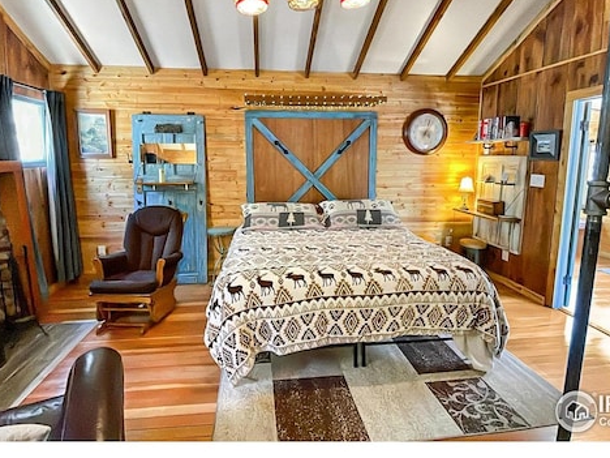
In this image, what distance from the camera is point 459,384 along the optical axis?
2857mm

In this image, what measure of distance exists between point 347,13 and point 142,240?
309 centimetres

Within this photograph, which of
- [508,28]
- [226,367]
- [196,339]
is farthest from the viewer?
[508,28]

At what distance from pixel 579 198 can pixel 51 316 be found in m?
5.33

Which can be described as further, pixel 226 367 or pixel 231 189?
pixel 231 189

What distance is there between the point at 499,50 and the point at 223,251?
4.10 metres

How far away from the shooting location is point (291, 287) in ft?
9.31

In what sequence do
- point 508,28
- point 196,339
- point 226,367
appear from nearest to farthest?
point 226,367
point 196,339
point 508,28

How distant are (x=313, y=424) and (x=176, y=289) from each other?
3066 mm

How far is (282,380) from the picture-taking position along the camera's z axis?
290cm

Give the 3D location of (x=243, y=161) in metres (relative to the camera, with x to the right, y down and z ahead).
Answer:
(-0.79, -0.85, 5.35)

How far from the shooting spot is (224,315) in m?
2.79

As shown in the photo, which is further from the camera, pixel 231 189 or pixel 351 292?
pixel 231 189

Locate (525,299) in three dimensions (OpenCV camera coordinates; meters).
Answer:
(2.40, 0.77, 4.60)

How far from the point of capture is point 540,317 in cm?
408

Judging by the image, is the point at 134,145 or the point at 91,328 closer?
the point at 91,328

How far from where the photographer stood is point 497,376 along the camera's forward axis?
9.71 feet

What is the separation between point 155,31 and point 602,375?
4.97 meters

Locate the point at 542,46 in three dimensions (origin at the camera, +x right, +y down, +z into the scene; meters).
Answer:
(2.46, -1.88, 4.47)

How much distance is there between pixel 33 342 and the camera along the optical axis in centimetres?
342

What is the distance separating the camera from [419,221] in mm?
5806

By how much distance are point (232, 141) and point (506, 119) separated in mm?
3224

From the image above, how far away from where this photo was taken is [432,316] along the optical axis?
9.67 feet
